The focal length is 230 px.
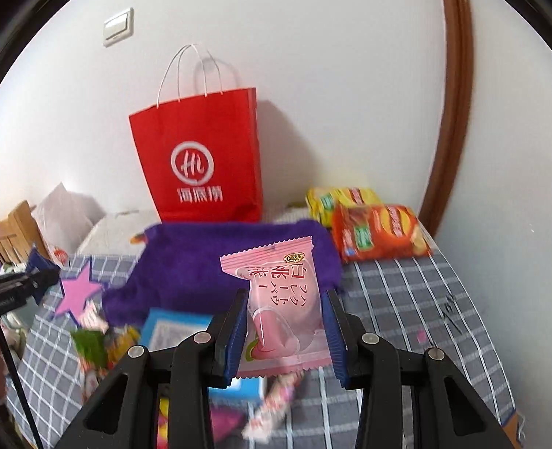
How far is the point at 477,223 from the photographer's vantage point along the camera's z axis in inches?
14.89

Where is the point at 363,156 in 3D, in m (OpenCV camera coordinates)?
(0.207, -0.165, 0.496)

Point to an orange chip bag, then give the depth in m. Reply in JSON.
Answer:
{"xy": [381, 232], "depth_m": 0.366}

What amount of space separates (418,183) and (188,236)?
0.59m

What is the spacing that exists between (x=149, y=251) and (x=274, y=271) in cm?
34.5

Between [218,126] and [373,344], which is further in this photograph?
[218,126]

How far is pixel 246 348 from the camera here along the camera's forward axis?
0.297 feet

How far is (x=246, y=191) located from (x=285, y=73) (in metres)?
0.26

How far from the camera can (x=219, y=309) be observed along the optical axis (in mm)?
301

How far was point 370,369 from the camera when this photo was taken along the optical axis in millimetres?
57

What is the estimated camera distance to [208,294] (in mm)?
325

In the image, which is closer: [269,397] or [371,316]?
[269,397]

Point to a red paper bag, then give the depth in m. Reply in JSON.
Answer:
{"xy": [205, 160], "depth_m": 0.373}

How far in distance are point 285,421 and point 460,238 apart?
1.881ft

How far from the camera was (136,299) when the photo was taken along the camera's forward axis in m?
0.29

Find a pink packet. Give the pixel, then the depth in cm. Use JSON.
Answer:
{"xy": [282, 311], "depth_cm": 10.4}

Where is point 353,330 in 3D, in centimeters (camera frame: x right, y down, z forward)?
(2.9, 4.0, 7.4)

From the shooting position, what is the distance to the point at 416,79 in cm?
37.4

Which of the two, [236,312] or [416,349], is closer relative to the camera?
[236,312]

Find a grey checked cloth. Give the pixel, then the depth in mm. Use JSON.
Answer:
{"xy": [392, 318], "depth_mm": 273}

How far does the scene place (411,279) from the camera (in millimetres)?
331
